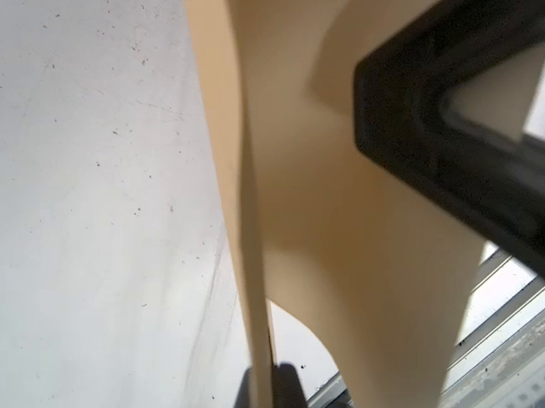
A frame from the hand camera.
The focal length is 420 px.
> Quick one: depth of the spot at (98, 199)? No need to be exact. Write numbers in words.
Twenty-seven centimetres.
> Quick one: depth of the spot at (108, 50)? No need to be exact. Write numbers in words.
Twenty-three centimetres.
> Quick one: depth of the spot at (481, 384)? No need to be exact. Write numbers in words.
Thirty centimetres.
